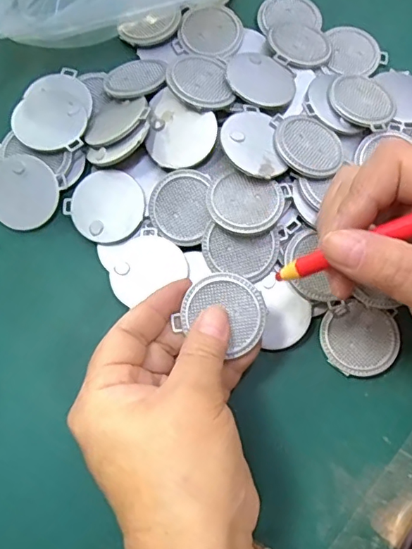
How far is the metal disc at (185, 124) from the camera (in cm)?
27.6
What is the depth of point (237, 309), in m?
0.24
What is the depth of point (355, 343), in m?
0.26
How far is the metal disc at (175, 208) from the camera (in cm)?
27.2
